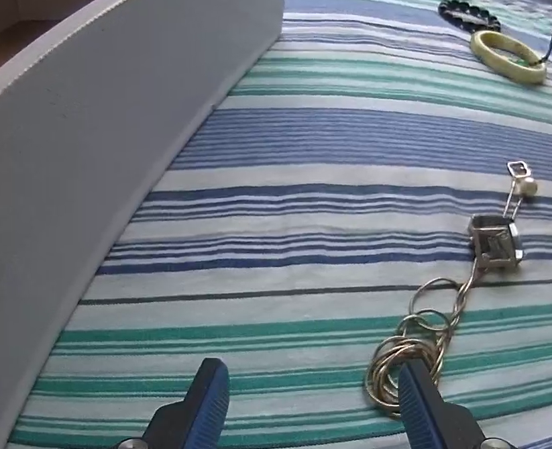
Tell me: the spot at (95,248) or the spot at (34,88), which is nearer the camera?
the spot at (34,88)
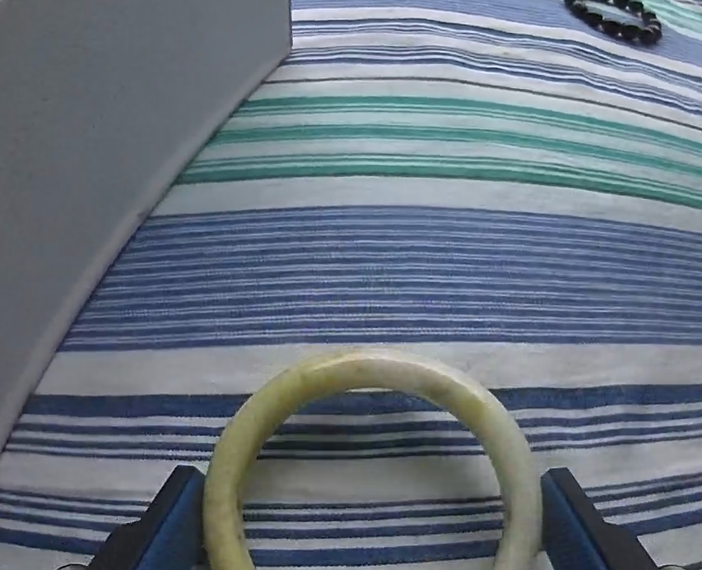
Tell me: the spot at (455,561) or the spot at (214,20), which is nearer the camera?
the spot at (455,561)
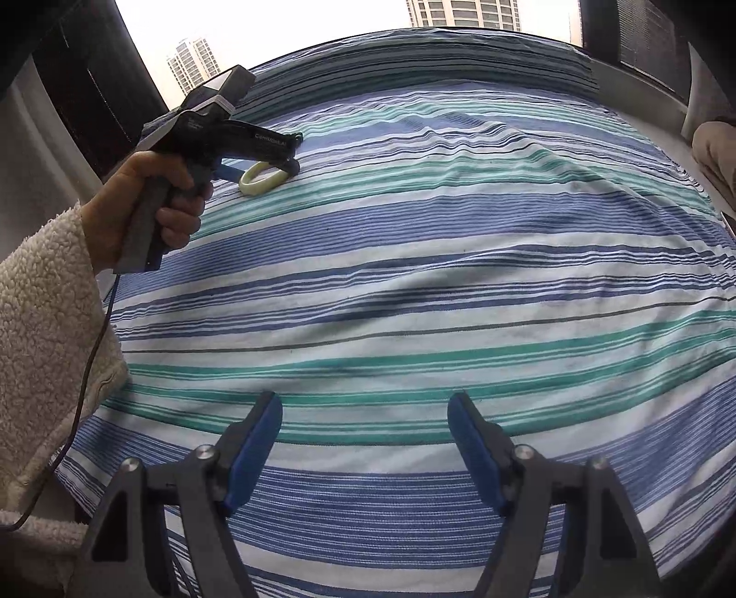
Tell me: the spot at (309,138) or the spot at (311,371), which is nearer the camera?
the spot at (311,371)
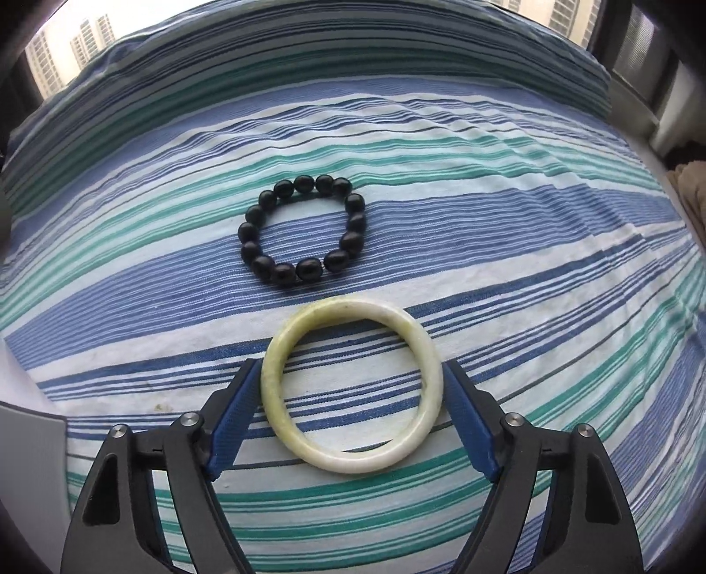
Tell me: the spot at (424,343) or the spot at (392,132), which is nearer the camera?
the spot at (424,343)
